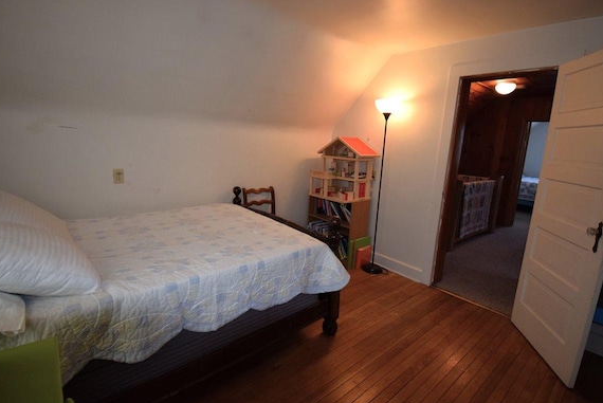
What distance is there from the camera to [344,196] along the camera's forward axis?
3253 millimetres

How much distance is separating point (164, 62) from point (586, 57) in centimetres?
286

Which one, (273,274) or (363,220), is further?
(363,220)

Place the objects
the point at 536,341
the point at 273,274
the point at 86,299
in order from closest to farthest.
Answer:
the point at 86,299, the point at 273,274, the point at 536,341

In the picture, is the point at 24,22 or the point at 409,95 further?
the point at 409,95

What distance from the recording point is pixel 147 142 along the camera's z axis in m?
2.59

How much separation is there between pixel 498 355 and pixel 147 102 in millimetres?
3290

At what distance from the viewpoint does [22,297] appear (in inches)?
45.6

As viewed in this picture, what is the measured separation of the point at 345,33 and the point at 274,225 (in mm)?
1722

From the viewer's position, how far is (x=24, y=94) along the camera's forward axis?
6.64 ft

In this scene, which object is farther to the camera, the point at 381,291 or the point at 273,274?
the point at 381,291

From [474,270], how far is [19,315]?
3841 millimetres

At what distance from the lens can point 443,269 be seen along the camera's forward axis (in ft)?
10.9

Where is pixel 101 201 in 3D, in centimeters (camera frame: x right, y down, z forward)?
(-166, 0, 246)

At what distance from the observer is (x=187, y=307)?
1.40m

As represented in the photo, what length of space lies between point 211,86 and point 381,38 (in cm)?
156

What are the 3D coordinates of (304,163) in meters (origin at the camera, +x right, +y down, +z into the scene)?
(0.04, -0.49, 3.77)

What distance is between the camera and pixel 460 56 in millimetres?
2581

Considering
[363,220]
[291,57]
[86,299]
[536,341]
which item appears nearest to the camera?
[86,299]

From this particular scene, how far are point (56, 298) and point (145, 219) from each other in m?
1.23

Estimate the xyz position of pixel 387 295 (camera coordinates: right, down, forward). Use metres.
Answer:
(0.81, 0.88, 2.74)

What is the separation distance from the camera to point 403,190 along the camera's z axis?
3.13 metres

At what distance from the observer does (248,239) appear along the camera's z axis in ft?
6.50
